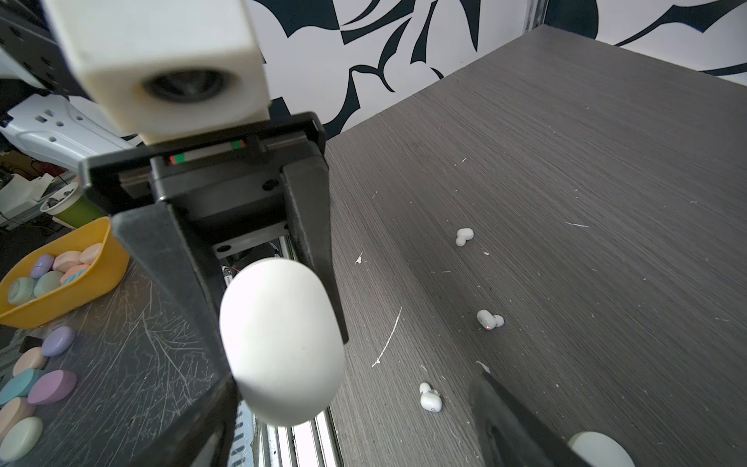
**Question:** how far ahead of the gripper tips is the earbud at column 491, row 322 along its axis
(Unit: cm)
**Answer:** about 15.7 cm

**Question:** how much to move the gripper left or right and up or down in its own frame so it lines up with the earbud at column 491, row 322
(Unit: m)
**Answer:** right by 0.154 m, down by 0.124 m

